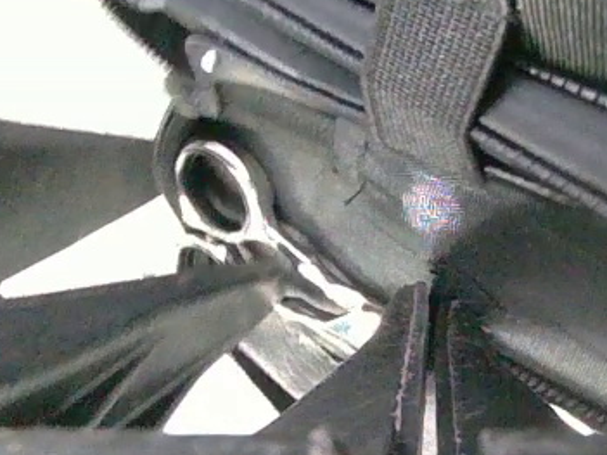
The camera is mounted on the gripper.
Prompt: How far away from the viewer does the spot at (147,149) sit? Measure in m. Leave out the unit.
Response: 0.190

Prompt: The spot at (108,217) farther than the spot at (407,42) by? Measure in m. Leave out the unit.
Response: 0.079

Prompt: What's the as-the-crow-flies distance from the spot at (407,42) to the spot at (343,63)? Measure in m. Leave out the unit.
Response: 0.017

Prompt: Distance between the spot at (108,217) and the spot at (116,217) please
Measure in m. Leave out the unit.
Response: 0.002

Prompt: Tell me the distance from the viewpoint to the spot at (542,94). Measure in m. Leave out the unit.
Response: 0.110

